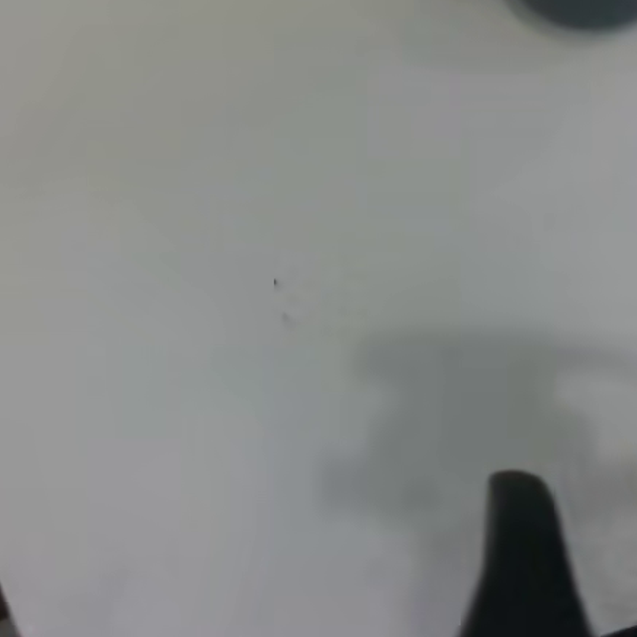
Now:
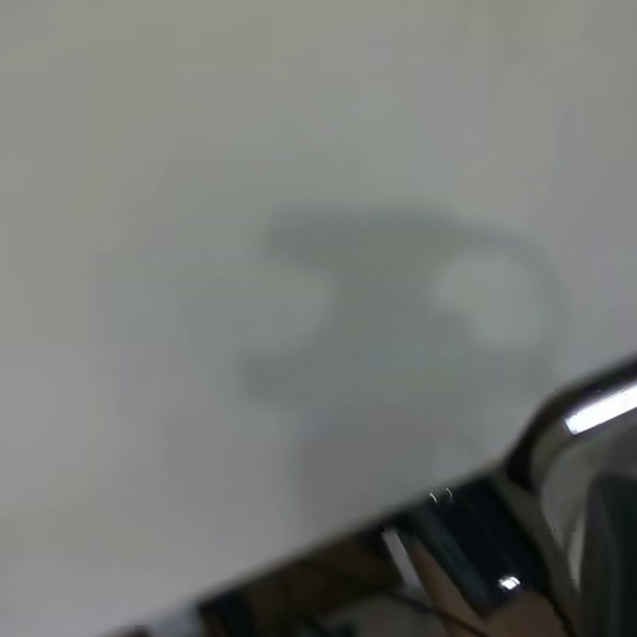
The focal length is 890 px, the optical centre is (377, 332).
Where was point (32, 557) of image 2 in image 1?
[247, 618]
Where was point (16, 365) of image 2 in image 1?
[258, 410]
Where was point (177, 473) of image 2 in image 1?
[409, 543]
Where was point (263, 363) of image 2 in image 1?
[513, 432]
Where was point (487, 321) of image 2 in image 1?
out of view
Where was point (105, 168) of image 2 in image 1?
[371, 217]
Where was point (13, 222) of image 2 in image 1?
[274, 265]
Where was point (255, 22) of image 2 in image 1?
[541, 79]
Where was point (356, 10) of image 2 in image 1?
out of view
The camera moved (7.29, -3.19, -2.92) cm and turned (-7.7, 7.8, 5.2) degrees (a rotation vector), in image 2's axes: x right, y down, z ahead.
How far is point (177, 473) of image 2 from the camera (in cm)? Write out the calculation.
Same point in image 1: (409, 543)
Lens distortion: small
Without the rotation = (409, 543) rotated by (7.7, -7.8, -5.2) degrees = (301, 422)
Shift in x = 301 - 177 = 124 px
Pixels from centre = 301 - 377 = -76 px
Depth = (focal length × move right - pixels from centre × move ahead) / shift = (890 × 7.29 - (-76) × (-2.92)) / 124 = (6488.1 - 221.92) / 124 = 6266.18 / 124 = 50.5 cm
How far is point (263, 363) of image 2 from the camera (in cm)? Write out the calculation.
Same point in image 1: (513, 432)
Lens distortion: small
Without the rotation = (513, 432) rotated by (7.7, -7.8, -5.2) degrees = (393, 304)
Shift in x = 393 - 263 = 130 px
Pixels from centre = 393 - 377 = 16 px
Depth = (focal length × move right - pixels from centre × move ahead) / shift = (890 × 7.29 - 16 × (-2.92)) / 130 = (6488.1 - (-46.72)) / 130 = 6534.82 / 130 = 50.3 cm
